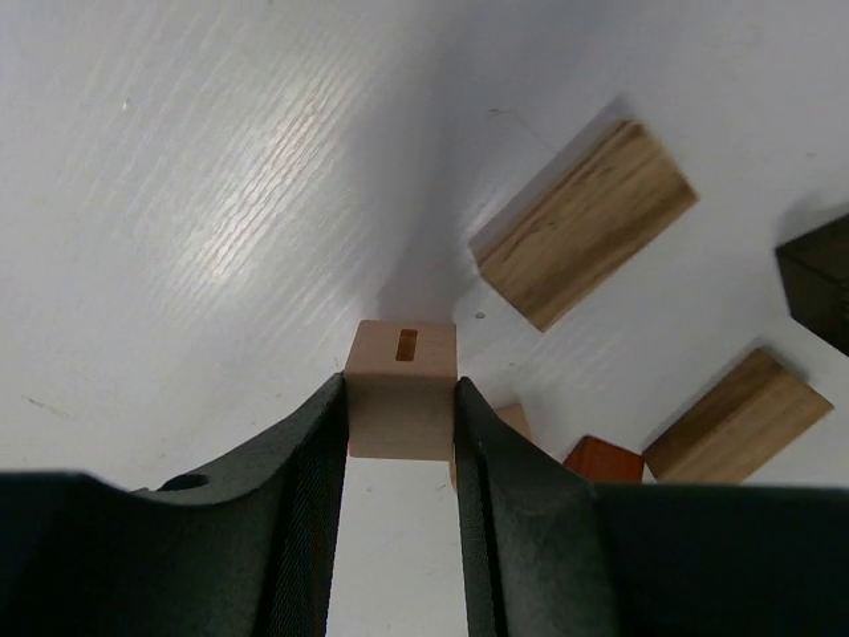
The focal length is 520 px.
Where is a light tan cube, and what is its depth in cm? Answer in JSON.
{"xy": [401, 392], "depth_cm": 13.4}
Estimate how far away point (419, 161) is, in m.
0.151
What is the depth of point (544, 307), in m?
0.157
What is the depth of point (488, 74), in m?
0.141
